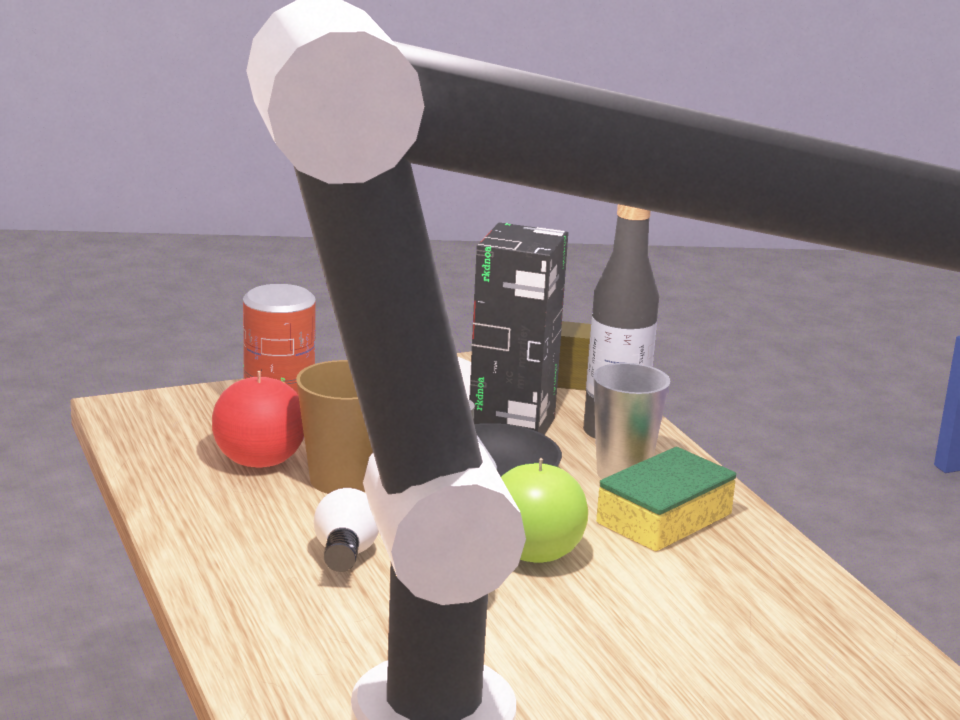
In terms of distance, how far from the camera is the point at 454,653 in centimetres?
102.9

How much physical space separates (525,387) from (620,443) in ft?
0.37

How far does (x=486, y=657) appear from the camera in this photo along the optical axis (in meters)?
1.18

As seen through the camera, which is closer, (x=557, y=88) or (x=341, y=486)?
(x=557, y=88)

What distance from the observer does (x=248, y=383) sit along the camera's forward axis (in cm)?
142.2

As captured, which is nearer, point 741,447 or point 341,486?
point 341,486

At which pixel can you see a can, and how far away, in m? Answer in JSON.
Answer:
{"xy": [278, 332], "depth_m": 1.474}

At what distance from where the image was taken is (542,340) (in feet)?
4.79

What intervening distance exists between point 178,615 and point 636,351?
499 millimetres

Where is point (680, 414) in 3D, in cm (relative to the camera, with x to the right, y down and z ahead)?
(38.1, 10.3, 309.5)

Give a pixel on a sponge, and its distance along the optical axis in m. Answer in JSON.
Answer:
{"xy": [665, 498], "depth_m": 1.337}

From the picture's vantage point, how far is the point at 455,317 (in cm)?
350.0

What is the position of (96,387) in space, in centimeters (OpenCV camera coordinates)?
(-72.5, 5.2, 308.1)

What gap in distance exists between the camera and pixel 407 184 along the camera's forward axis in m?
0.91

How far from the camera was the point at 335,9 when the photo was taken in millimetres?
893

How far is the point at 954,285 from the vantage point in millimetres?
3840

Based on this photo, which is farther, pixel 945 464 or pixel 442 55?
pixel 945 464

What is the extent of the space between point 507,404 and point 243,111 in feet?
8.09

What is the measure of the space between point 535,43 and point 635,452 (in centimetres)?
249.9
